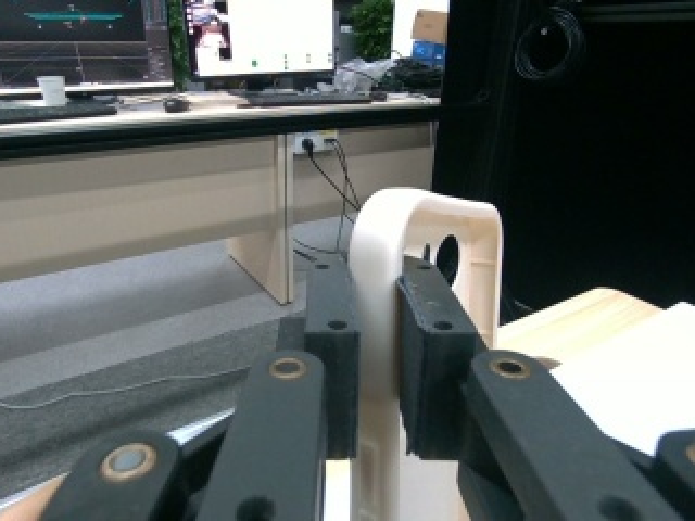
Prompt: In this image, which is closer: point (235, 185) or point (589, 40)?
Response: point (589, 40)

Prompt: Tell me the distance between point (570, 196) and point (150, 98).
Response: 140 cm

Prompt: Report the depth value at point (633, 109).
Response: 115 cm

